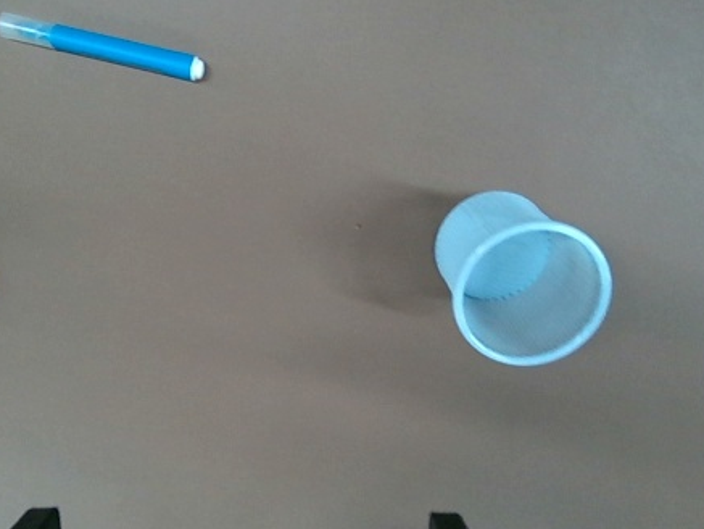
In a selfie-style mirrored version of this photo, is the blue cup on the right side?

no

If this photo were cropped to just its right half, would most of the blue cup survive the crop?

yes

